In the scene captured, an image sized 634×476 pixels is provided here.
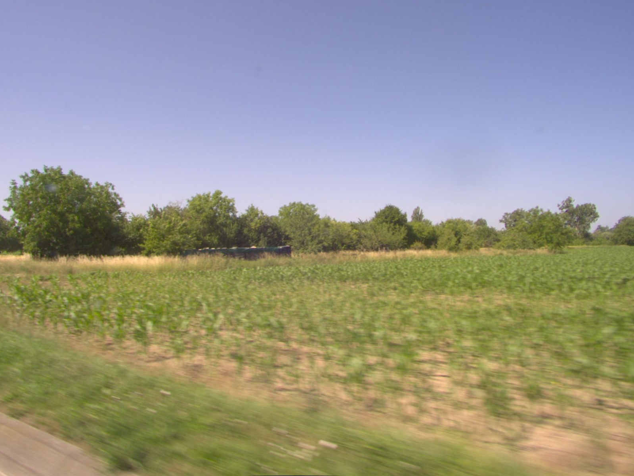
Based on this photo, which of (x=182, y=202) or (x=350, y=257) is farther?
(x=182, y=202)

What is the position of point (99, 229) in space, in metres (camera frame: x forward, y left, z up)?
(44.33, 25.72, 0.94)

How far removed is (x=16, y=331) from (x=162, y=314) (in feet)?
8.61

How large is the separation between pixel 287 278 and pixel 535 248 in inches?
2637

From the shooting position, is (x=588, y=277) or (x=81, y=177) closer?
(x=588, y=277)

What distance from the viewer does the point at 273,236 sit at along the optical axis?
58640 mm

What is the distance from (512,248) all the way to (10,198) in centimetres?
7467

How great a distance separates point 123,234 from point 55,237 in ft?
22.6

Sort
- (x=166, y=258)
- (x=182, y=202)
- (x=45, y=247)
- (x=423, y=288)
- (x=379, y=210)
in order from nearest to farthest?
(x=423, y=288), (x=166, y=258), (x=45, y=247), (x=182, y=202), (x=379, y=210)

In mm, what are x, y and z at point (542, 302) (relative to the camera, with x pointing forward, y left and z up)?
(14068, -7814, -2176)

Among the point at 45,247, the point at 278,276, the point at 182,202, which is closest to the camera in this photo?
the point at 278,276

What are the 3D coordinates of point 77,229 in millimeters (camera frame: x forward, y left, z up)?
(41531, 26552, 935)

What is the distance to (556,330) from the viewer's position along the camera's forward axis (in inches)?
320

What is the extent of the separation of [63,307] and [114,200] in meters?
47.9

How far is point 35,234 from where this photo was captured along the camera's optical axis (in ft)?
130

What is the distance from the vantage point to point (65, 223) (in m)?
41.0

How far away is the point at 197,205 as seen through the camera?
52.2 metres

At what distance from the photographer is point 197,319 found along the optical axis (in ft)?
28.1

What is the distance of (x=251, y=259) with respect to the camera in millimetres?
36236

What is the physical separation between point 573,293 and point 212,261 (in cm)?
2397

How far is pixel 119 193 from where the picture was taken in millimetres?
50845

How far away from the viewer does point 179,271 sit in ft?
77.3

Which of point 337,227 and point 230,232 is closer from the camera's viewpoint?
point 337,227
